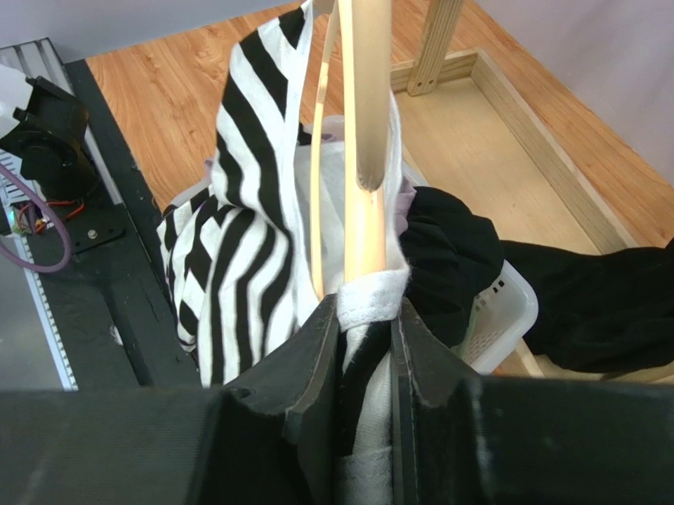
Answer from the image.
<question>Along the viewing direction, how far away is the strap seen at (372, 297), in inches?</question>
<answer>4.7 in.</answer>
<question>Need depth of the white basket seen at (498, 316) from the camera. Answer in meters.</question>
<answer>0.464 m.</answer>
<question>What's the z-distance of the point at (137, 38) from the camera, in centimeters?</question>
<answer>80.3 cm.</answer>
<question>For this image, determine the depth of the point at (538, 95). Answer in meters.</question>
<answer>0.763 m.</answer>
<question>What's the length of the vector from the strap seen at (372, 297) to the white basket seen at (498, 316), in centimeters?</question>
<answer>38.5 cm.</answer>
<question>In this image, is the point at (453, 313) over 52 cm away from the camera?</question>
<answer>No.</answer>
